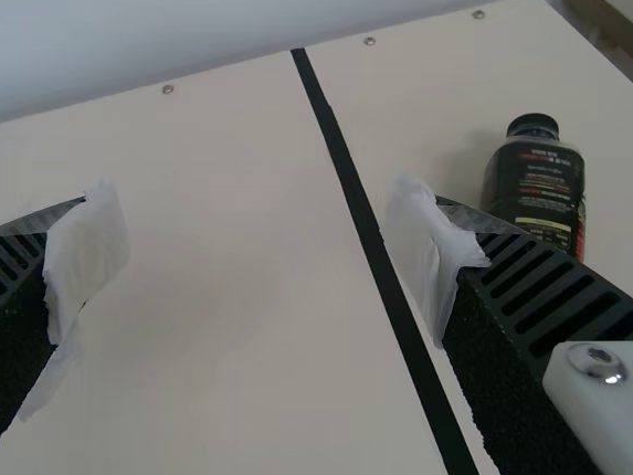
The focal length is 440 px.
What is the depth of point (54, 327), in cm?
8.8
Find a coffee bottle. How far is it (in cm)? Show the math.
Pixel: (536, 187)
Edges: (495, 152), (585, 198)
Size in the image = √((585 − 495)² + (198 − 152)²) = 101 px
Physical size ≈ 6.9 cm
Depth = focal length × physical size / size in the image = 440 × 6.9 / 101 = 30.1 cm
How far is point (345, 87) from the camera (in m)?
0.493
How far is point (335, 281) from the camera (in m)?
0.363
